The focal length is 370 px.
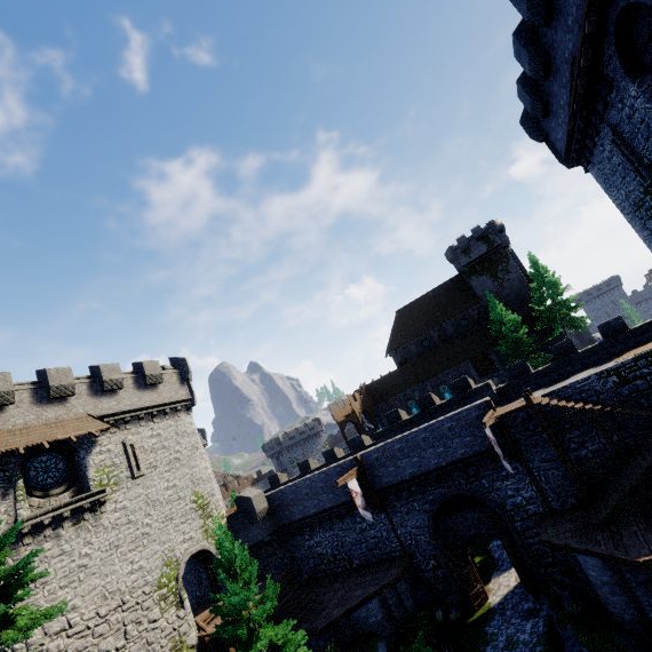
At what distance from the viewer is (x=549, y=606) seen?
18335 mm

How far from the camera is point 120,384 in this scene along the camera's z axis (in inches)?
1016

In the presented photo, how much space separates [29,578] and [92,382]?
1219 centimetres

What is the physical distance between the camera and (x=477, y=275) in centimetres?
4822

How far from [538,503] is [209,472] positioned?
22.5 meters

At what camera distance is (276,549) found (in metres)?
28.7

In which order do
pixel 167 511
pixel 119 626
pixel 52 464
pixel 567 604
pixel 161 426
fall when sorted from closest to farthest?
pixel 567 604
pixel 119 626
pixel 52 464
pixel 167 511
pixel 161 426

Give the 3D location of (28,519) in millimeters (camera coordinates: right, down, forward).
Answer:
(-14731, 9628, 19032)

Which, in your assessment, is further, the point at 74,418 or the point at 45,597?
the point at 74,418

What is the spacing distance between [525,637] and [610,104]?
78.1ft

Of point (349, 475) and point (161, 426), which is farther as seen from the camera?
point (161, 426)

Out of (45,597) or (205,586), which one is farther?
(205,586)

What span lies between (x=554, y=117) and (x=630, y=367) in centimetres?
1314

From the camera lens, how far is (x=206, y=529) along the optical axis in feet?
85.9

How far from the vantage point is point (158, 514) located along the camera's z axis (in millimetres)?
24273

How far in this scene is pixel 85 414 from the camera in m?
23.5

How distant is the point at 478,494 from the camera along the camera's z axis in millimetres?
22131

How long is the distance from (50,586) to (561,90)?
3211cm

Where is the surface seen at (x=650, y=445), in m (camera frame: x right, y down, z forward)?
(14.84, 5.45, 16.13)

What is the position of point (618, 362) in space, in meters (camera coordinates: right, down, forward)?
(15.82, 1.94, 19.08)

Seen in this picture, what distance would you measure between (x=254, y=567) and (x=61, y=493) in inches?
482

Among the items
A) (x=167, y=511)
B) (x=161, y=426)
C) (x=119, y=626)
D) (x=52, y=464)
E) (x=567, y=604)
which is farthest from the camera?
(x=161, y=426)

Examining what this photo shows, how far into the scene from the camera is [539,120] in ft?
59.8
